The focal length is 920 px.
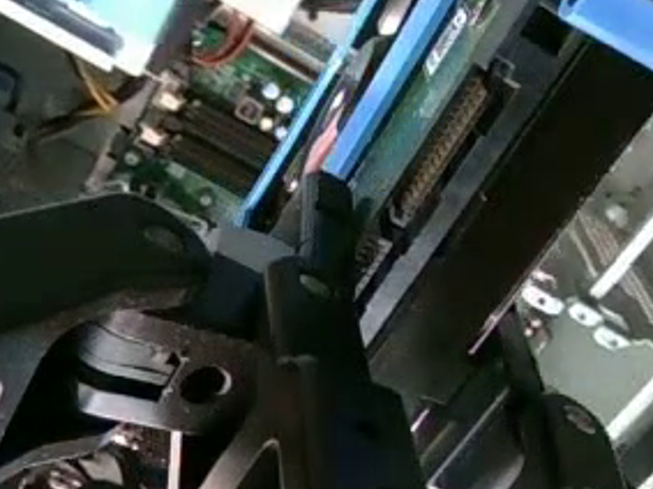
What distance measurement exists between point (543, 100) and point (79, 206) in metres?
0.064

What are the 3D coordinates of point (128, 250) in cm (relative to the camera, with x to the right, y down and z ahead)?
(-2.2, 0.1, 10.4)

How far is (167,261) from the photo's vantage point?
10.6 cm

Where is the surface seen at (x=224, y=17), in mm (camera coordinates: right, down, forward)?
(-47, -104, 432)

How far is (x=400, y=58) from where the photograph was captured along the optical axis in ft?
0.534

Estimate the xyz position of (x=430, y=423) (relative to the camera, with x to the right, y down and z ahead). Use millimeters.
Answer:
(17, 29, 143)

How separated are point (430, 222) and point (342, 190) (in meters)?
0.020

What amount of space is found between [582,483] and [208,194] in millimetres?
387

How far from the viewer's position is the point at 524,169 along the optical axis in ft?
0.431

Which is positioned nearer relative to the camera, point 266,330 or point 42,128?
point 266,330

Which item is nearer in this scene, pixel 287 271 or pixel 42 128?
pixel 287 271

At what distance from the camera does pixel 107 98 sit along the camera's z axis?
1.373 ft

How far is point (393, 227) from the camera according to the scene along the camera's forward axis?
13.9 cm

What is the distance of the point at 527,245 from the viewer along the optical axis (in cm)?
13.6

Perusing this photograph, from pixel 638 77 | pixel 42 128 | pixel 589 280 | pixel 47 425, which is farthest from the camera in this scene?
pixel 42 128

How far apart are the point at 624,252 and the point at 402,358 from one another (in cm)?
22.7

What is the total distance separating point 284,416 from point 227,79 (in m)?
0.380

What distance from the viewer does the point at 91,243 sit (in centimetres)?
10.2

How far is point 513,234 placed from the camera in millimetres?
135

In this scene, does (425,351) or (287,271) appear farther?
(425,351)

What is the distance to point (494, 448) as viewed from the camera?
128mm

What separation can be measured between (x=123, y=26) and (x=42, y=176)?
0.541 feet

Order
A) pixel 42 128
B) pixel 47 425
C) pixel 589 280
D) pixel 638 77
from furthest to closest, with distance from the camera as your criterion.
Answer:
pixel 42 128
pixel 589 280
pixel 638 77
pixel 47 425
